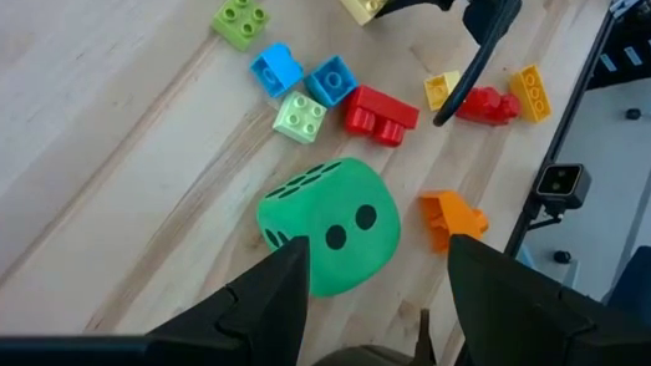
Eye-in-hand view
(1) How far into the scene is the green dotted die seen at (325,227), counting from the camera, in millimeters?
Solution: Measured from the camera, the green dotted die seen at (325,227) is 267 millimeters away.
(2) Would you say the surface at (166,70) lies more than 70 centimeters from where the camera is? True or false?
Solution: false
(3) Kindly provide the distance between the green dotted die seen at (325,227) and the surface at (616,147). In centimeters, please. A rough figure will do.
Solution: distance from the green dotted die seen at (325,227) to the surface at (616,147) is roughly 228 centimeters
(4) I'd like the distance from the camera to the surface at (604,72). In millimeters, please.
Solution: The estimated depth of the surface at (604,72) from the camera is 753 millimeters.
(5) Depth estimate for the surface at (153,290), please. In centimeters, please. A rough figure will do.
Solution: The surface at (153,290) sits 29 centimeters from the camera.
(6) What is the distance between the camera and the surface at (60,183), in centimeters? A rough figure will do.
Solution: From where the picture was taken, the surface at (60,183) is about 27 centimeters away.
